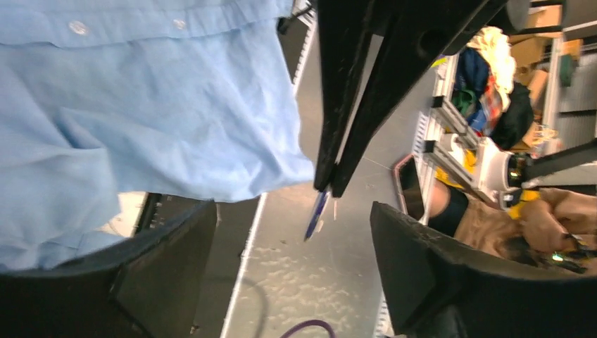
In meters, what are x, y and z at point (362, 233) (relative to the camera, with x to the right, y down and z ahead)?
(0.110, 0.108, 0.538)

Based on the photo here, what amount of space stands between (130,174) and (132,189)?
25 mm

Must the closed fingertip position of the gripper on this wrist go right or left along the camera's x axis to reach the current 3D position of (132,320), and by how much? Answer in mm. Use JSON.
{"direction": "left", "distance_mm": 40}

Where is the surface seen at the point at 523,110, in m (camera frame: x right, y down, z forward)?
(0.878, -0.244, 1.177)

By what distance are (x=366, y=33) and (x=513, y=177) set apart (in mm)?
925

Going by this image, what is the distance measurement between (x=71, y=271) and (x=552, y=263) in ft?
3.29

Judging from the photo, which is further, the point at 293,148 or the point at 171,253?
the point at 293,148

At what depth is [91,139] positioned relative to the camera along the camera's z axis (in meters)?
0.19

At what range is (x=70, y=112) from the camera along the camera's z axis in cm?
20.4

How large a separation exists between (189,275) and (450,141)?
2.418 ft

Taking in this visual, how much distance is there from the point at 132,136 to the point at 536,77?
12.564 ft

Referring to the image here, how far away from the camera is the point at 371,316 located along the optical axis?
567mm

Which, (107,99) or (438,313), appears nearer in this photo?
(438,313)

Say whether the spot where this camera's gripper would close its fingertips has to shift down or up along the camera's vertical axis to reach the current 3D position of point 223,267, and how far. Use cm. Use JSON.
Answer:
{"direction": "down", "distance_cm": 9.5}

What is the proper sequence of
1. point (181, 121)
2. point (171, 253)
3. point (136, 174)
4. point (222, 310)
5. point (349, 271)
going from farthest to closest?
point (349, 271)
point (222, 310)
point (181, 121)
point (136, 174)
point (171, 253)

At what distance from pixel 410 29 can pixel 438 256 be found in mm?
63

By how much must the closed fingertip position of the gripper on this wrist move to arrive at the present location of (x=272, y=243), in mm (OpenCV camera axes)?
(-34, 78, 258)

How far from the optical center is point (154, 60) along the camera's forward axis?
0.30 metres

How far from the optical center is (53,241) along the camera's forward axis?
0.24 meters

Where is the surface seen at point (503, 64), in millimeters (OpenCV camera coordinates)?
(745, -396, 1100)

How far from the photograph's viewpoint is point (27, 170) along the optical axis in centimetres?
17.8

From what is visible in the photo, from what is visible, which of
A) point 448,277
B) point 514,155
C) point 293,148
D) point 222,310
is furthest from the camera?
point 514,155

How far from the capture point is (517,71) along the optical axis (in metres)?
3.09

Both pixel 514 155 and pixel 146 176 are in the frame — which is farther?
pixel 514 155

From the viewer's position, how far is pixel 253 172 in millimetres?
361

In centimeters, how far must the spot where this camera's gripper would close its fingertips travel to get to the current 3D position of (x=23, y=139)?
14.8

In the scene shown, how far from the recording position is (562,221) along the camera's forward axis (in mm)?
750
